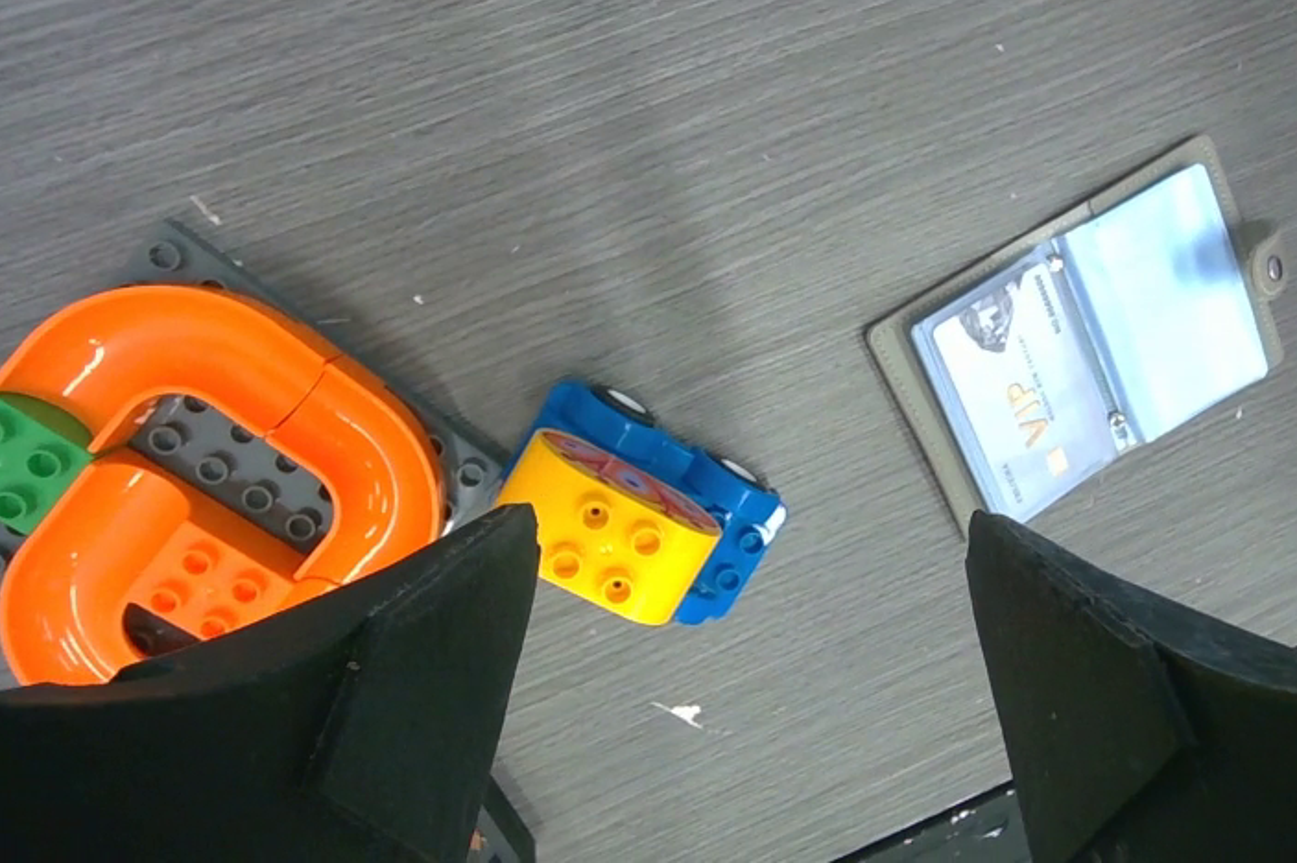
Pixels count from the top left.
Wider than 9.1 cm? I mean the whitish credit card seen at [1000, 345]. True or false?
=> False.
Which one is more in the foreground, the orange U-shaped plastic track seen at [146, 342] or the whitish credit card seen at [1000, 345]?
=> orange U-shaped plastic track
